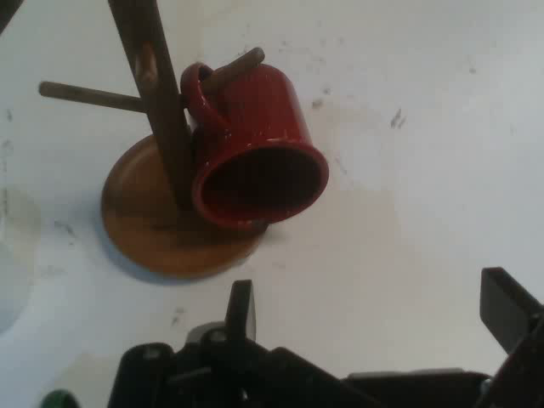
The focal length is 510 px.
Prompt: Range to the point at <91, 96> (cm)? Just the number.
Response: 31.5

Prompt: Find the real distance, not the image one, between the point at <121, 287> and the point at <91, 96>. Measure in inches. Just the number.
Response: 6.8

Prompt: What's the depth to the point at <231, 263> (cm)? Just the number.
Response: 42.3

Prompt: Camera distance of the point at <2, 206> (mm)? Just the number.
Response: 454

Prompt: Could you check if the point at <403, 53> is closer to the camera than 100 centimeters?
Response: yes

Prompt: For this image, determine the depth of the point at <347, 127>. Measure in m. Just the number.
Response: 0.495

